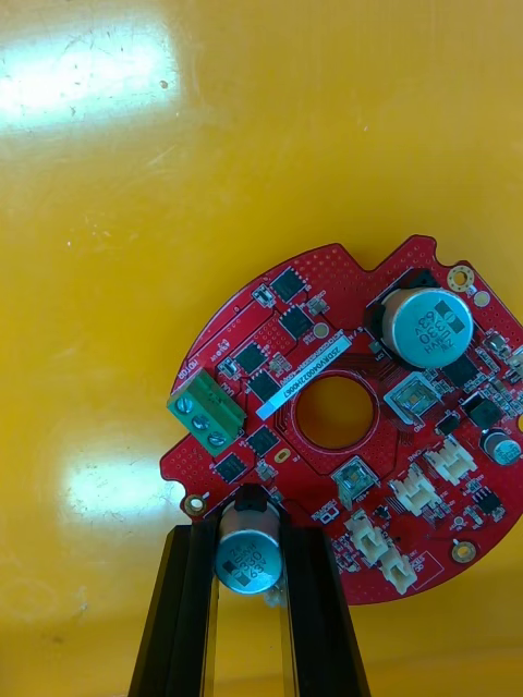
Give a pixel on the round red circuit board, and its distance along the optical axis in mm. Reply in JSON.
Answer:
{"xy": [315, 294], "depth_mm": 105}

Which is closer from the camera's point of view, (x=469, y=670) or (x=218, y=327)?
(x=218, y=327)

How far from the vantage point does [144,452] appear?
0.124 metres

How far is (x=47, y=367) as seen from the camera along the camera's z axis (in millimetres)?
114

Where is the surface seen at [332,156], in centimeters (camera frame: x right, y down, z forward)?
(1.9, -4.3, 10.0)

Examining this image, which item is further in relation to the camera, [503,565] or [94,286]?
[503,565]

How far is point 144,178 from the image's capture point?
10.0cm

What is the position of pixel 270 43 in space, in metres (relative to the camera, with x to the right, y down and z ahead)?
(0.004, -0.064, 0.092)

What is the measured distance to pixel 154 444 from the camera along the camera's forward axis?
0.405 ft

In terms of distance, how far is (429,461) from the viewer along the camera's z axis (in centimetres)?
10.9

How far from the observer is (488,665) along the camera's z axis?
0.159 m

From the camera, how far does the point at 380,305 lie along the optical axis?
4.15 inches

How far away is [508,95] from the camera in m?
0.097

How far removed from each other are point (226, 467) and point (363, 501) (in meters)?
0.037

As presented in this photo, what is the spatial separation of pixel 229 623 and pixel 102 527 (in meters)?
0.059

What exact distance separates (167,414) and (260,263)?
0.163 feet

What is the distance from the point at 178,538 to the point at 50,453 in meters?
0.049
